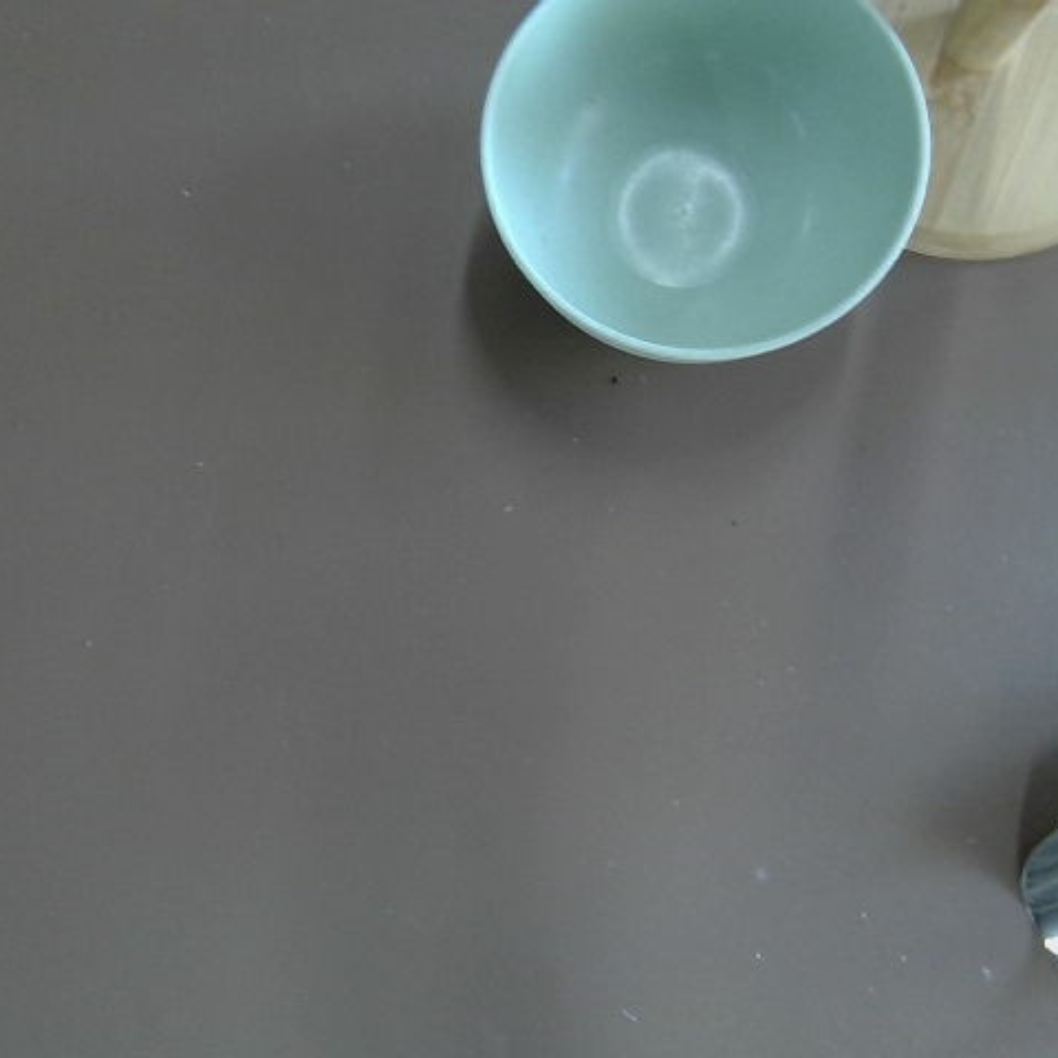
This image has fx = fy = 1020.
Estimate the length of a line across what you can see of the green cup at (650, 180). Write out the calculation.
True size ≈ 13.1 cm
Edge pixels: (486, 180), (924, 180)
Apparent size = 924 − 486 = 438 px
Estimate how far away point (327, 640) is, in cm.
35.3
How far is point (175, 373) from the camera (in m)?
0.363
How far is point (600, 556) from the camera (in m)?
0.353
